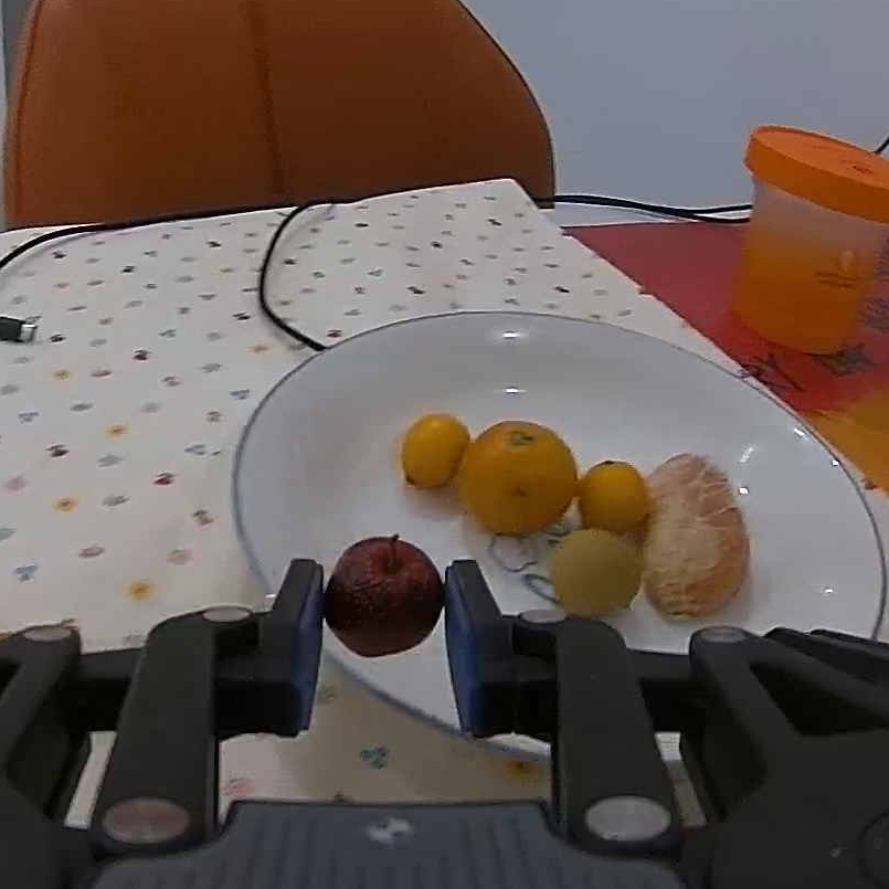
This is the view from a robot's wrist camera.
**Question:** Quick check: width of the dark fruit at 387,596?
a: 0.4 cm
b: 1.9 cm
c: 0.2 cm
d: 0.9 cm
**Answer:** b

**Question:** Which is farther out, the white plate at 314,483 or the dark fruit at 387,596?
a: the dark fruit
b: the white plate
**Answer:** b

